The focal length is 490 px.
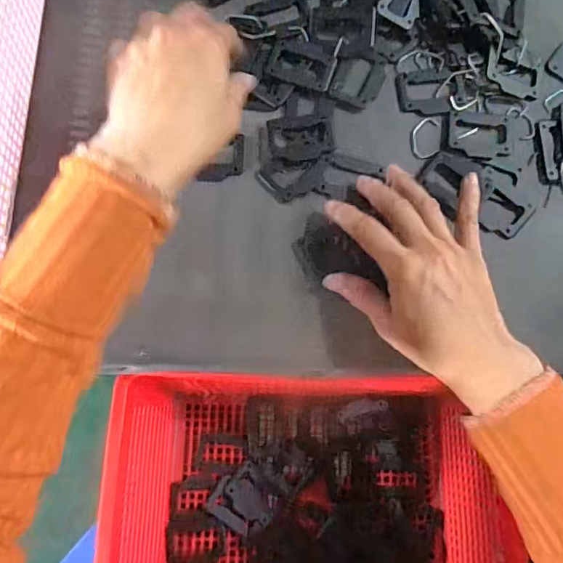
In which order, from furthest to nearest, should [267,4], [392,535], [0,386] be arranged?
[392,535]
[267,4]
[0,386]

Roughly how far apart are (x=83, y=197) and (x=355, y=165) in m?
0.207

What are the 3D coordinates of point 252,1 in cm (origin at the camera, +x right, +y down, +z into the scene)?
(-2.3, -22.9, 39.3)

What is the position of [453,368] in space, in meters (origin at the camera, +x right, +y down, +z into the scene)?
(0.101, 0.051, 0.288)

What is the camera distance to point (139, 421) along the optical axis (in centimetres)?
40.0

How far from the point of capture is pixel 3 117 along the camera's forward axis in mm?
334

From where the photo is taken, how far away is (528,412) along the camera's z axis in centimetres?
27.0

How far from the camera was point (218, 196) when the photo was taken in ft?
1.200

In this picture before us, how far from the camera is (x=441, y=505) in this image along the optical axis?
45.7 centimetres

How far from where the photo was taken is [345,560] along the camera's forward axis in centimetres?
44.7

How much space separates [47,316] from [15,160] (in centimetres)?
18.1

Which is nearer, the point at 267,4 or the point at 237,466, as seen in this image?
the point at 267,4

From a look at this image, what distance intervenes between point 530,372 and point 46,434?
267mm

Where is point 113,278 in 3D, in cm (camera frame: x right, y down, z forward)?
(-8.3, -0.2, 24.7)

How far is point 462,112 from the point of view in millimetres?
377

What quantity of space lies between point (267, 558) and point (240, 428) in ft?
0.370

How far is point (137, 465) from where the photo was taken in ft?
1.300

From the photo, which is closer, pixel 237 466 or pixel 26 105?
pixel 26 105

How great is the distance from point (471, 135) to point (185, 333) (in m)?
0.264

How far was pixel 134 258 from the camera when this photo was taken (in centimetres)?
25.4

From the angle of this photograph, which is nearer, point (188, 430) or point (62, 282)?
point (62, 282)

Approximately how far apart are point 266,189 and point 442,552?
0.360 m

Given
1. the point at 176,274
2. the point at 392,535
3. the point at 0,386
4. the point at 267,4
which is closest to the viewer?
the point at 0,386
